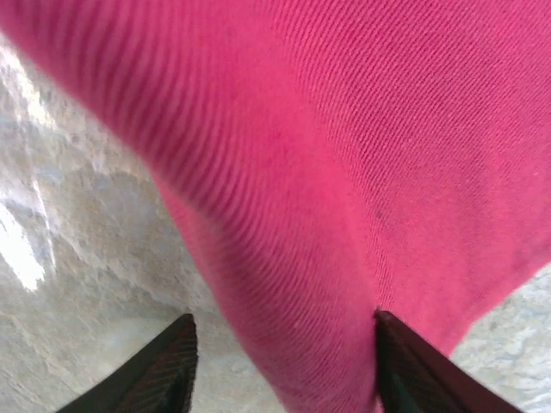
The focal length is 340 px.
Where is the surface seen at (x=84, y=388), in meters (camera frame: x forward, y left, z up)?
(0.098, 0.057, -0.053)

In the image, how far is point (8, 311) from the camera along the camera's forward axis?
83mm

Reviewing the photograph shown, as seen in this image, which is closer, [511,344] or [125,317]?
[125,317]

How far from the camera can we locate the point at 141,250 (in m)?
0.09

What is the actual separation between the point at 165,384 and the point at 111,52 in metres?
0.07

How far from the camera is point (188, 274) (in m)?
0.10

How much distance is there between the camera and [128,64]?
6.3 centimetres

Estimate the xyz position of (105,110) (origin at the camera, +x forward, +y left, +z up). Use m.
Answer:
(0.069, 0.036, 0.020)

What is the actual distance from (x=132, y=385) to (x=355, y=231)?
0.07m

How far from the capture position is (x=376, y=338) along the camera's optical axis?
0.09 metres

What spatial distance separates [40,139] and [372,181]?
86 mm

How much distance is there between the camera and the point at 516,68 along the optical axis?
0.343ft

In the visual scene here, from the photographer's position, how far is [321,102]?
3.59 inches

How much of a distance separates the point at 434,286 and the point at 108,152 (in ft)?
0.39

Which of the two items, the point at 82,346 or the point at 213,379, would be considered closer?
the point at 82,346

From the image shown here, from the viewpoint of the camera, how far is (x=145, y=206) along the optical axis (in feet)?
0.28

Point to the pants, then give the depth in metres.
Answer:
(344, 172), 0.098 metres

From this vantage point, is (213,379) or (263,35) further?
(213,379)
